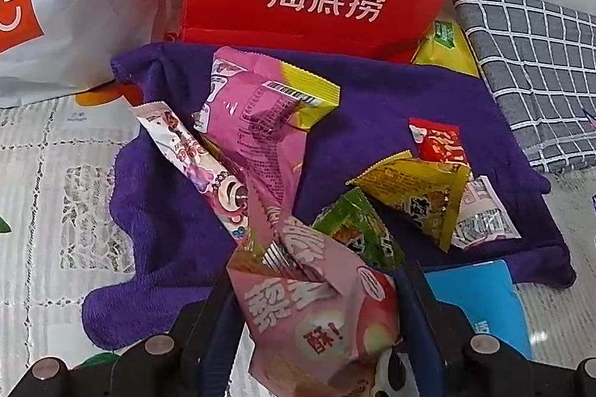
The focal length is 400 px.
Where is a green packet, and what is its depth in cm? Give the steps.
Pixel: (360, 231)
Edge pixels: (331, 205), (403, 252)
Size in pixels = √((403 - 331)² + (252 - 205)²) = 86 px
Actual size ≈ 5.3 cm
Distance from the camera = focal length × actual size / size in pixels = 400 × 5.3 / 86 = 24.7 cm
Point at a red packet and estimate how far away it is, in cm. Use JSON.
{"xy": [437, 141], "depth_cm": 33.3}
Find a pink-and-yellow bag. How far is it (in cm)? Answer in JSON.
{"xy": [264, 109], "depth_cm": 23.7}
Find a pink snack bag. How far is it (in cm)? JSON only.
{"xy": [328, 327], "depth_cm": 8.4}
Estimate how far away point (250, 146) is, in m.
0.24
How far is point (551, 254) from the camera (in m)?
0.28
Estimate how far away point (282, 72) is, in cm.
24.9
